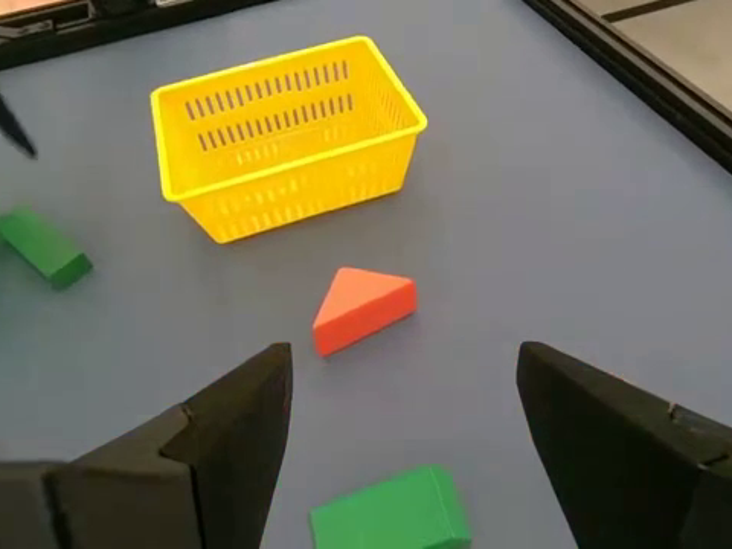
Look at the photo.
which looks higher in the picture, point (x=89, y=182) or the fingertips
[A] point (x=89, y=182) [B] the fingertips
[A] point (x=89, y=182)
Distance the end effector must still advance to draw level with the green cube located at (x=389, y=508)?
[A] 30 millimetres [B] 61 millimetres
[B] 61 millimetres
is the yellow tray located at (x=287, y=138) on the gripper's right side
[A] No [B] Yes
[A] No
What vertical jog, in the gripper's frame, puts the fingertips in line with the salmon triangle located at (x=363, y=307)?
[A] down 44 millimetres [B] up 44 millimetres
[A] down 44 millimetres
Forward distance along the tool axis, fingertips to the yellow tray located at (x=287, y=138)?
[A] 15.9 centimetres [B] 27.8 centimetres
[B] 27.8 centimetres
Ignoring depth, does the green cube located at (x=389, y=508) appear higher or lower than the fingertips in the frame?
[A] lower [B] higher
[A] lower
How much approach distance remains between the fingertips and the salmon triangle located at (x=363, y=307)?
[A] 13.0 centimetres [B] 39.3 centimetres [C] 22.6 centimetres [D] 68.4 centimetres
[A] 13.0 centimetres
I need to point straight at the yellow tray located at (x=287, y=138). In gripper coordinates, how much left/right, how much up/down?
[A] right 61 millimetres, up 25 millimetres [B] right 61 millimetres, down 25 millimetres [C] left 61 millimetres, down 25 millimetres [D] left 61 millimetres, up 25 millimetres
[D] left 61 millimetres, up 25 millimetres
